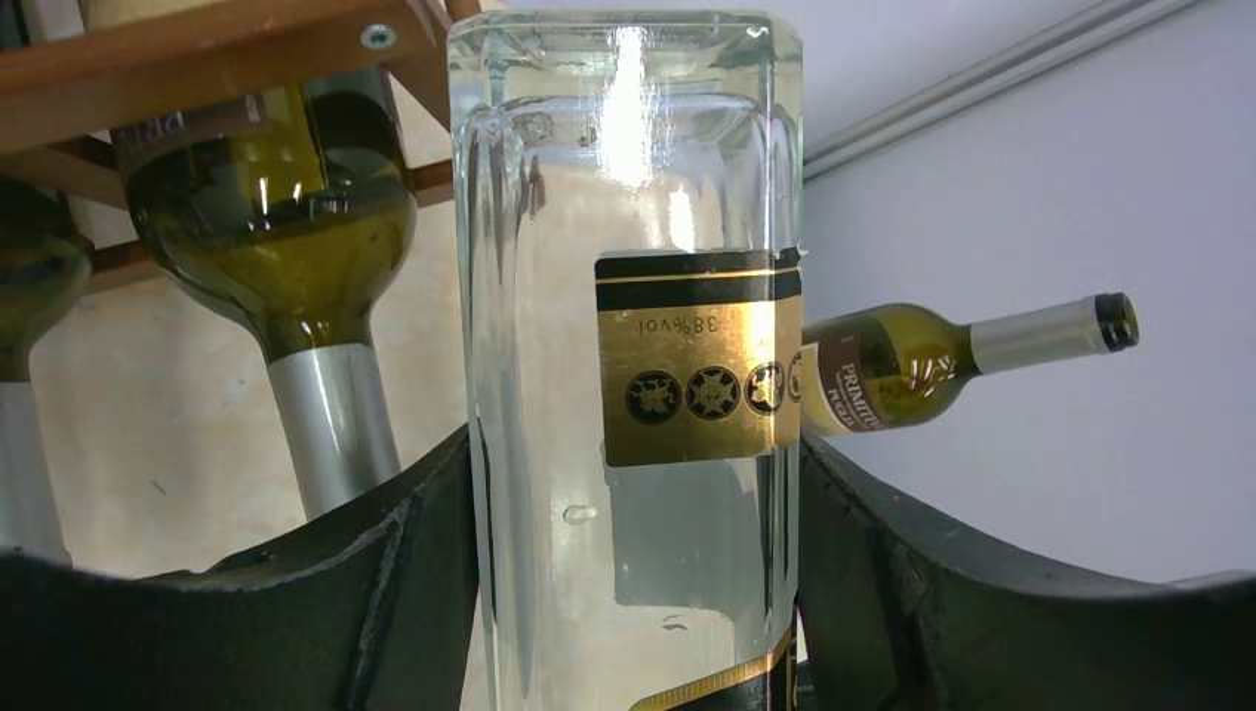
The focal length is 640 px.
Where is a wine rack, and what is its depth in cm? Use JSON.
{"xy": [89, 82], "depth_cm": 12.7}
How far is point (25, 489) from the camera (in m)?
0.184
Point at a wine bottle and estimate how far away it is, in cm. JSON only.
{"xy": [264, 174], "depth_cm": 16.6}
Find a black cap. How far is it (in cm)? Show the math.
Pixel: (1114, 307)
Opposite edges: (1110, 293), (1124, 348)
Size in the image = √((1124 - 1110)² + (348 - 293)²) = 57 px
Physical size ≈ 2.6 cm
Depth = focal length × physical size / size in the image = 640 × 2.6 / 57 = 29.2 cm
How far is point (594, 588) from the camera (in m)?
0.111
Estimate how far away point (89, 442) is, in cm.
26.2
